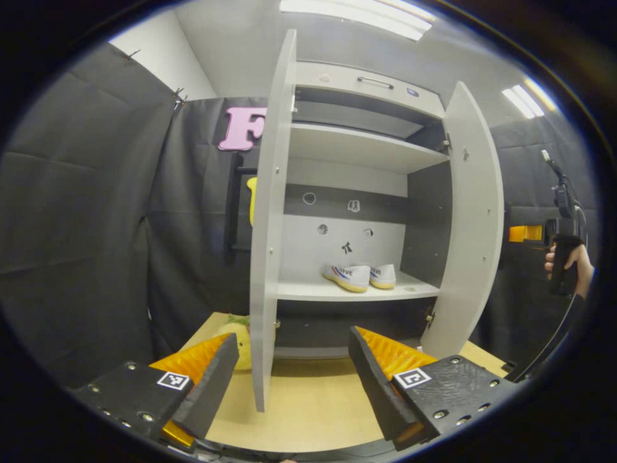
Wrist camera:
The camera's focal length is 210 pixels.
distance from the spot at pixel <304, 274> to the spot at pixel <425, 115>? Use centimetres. Around 75.0 centimetres.
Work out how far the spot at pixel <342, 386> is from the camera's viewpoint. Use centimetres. Around 48.0 centimetres.
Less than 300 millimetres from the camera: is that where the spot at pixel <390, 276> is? No
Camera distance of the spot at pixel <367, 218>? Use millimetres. Close to 772 millimetres.
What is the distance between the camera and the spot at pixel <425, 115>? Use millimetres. I'd say 490 millimetres.
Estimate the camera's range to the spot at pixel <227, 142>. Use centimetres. 91.2 centimetres, roughly.
